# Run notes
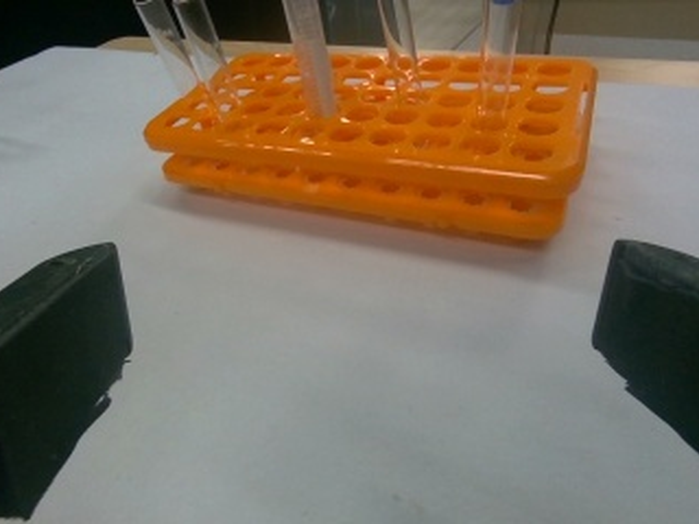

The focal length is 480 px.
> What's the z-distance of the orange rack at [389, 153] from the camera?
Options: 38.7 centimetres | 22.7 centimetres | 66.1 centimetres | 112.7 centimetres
22.7 centimetres
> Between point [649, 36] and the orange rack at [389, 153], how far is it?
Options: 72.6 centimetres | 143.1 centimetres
143.1 centimetres
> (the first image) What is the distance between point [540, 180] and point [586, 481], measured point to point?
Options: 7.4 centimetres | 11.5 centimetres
11.5 centimetres
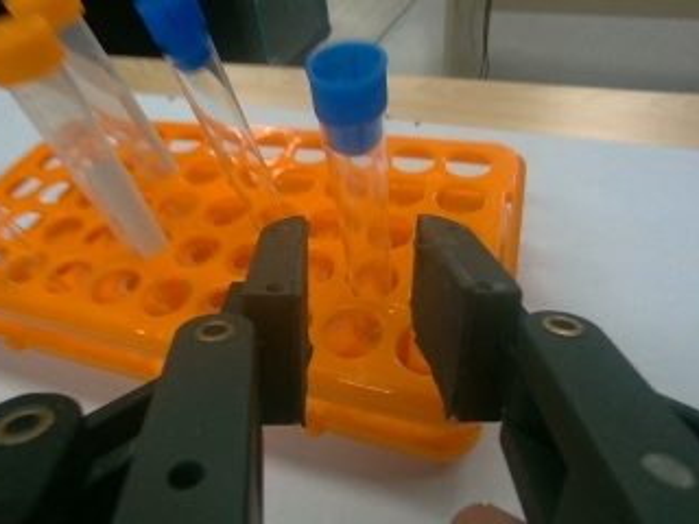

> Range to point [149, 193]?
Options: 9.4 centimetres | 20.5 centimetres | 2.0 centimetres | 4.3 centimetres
20.5 centimetres
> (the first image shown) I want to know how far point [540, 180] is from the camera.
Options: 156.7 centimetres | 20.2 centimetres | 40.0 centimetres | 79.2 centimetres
20.2 centimetres
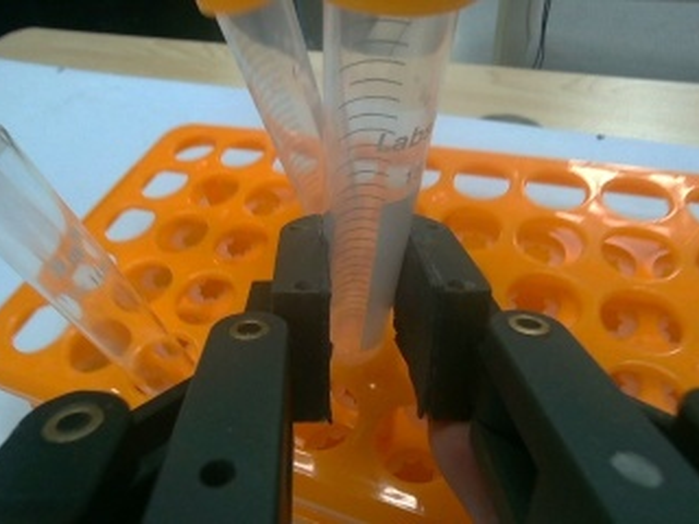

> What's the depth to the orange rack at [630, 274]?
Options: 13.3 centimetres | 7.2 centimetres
13.3 centimetres
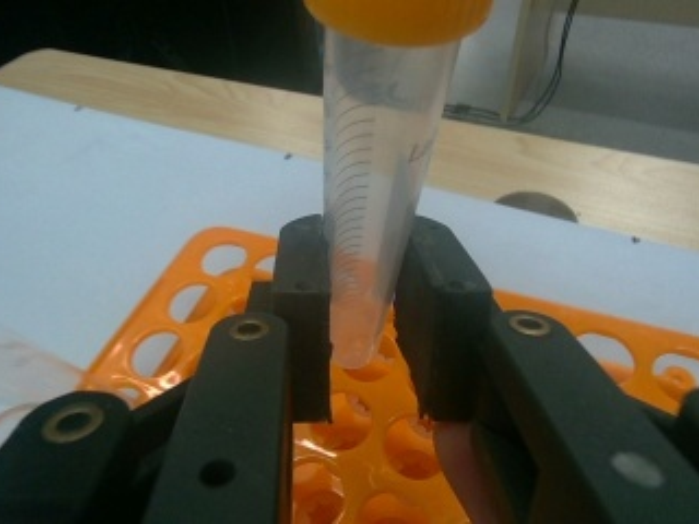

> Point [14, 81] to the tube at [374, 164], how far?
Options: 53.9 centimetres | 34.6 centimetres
53.9 centimetres
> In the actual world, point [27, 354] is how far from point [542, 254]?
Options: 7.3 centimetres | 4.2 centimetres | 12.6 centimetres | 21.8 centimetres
21.8 centimetres
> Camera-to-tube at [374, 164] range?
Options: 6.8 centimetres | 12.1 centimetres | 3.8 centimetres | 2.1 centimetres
6.8 centimetres
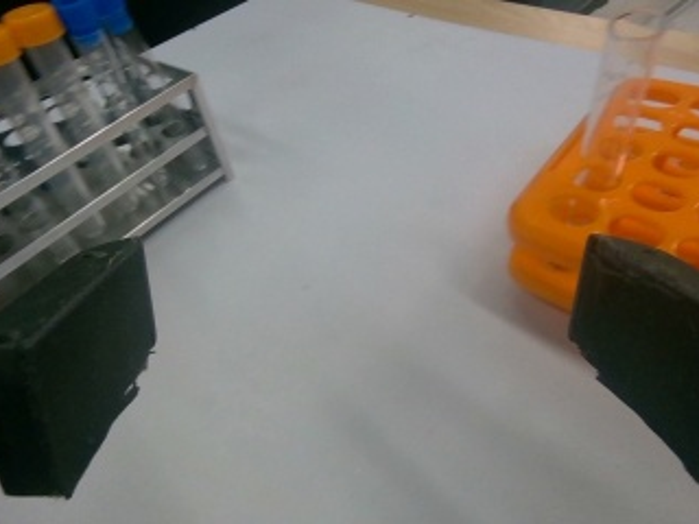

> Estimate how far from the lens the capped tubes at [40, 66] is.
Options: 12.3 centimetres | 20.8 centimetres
20.8 centimetres
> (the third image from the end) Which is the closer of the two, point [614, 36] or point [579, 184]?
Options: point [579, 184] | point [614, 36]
point [579, 184]
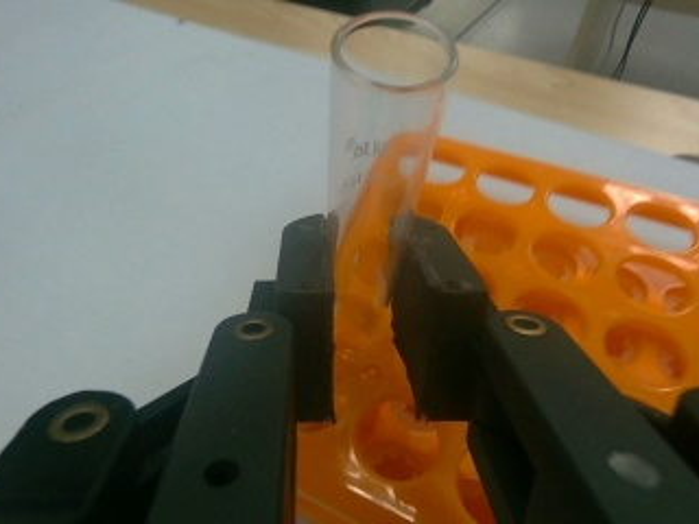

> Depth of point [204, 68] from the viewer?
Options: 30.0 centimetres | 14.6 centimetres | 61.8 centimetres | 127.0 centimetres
30.0 centimetres
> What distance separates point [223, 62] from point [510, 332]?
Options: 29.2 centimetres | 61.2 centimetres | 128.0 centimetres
29.2 centimetres
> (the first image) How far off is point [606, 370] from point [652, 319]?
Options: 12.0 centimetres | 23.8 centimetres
12.0 centimetres
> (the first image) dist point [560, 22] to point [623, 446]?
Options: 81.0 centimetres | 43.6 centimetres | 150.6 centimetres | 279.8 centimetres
150.6 centimetres
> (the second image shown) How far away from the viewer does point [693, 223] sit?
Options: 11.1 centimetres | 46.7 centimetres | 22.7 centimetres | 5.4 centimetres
22.7 centimetres
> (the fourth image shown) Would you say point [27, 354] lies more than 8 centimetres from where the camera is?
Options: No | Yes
Yes
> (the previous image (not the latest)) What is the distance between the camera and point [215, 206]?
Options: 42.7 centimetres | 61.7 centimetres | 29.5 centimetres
29.5 centimetres
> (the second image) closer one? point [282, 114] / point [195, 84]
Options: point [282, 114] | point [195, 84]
point [195, 84]
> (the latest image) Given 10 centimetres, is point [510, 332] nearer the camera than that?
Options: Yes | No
Yes
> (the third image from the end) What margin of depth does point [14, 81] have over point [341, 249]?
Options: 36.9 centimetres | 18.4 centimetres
36.9 centimetres
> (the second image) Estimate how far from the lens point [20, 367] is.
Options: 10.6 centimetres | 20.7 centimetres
20.7 centimetres
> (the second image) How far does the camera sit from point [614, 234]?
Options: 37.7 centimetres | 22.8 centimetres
22.8 centimetres
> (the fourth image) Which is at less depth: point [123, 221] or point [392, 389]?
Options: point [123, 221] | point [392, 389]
point [392, 389]
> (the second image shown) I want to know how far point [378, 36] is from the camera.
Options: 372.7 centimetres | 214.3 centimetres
214.3 centimetres
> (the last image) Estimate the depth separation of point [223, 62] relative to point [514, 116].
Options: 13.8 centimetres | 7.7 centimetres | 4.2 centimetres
4.2 centimetres
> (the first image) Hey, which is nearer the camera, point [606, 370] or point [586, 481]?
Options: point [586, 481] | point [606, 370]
point [586, 481]
